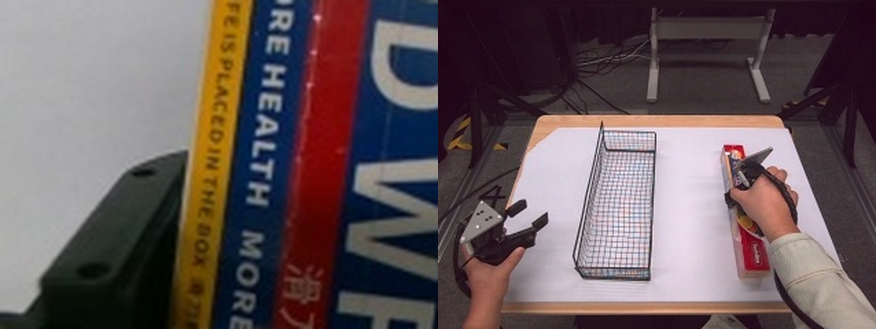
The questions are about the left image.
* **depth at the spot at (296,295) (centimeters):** 6.3
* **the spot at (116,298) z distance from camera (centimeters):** 6.5
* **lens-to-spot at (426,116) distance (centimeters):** 5.9
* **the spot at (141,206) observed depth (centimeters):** 7.9
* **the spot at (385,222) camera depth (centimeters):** 6.0
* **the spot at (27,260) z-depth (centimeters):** 13.5
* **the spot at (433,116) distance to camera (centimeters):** 5.8
